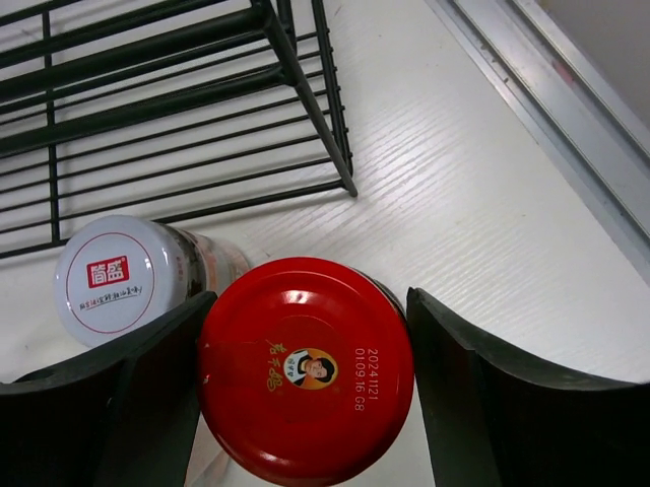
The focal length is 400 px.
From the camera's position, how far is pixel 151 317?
17.0 cm

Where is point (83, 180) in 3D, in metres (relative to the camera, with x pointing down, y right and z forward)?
(-0.049, -0.181, 0.296)

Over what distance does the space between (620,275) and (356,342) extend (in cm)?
19.3

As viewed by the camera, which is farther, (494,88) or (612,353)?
(494,88)

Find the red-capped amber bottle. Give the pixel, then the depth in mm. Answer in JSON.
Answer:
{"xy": [305, 380], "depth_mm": 111}

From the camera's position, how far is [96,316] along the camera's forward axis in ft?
0.574

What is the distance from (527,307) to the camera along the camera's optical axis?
0.230 metres

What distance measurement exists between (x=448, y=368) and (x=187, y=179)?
23.6 cm

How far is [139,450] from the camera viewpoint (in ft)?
0.278

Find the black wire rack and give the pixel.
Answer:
[327,112]

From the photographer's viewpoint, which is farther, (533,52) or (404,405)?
(533,52)

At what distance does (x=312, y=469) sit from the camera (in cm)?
10.6

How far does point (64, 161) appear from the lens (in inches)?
11.86

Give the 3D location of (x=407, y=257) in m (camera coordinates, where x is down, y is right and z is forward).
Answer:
(0.007, 0.049, 0.246)

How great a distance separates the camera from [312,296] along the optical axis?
0.114 metres

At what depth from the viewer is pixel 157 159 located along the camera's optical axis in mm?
286

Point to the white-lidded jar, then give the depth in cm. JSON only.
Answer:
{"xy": [109, 279], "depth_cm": 17.5}

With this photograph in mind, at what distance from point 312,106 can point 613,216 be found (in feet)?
0.663

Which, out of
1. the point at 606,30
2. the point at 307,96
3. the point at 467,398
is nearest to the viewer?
the point at 467,398

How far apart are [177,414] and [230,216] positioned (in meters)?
0.180
